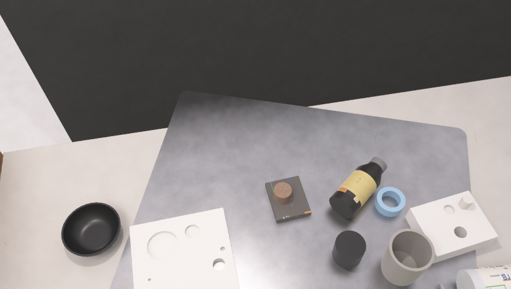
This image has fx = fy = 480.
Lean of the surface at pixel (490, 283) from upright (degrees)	88 degrees
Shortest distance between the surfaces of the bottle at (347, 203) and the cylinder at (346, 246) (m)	0.034 metres
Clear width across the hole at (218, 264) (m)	0.020 metres
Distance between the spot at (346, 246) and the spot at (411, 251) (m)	0.107 metres
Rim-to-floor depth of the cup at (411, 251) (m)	0.069 metres
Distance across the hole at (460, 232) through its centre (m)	0.020 metres
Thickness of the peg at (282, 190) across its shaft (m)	0.030 metres
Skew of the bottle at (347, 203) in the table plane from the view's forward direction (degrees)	42 degrees
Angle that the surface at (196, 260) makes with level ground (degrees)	0 degrees
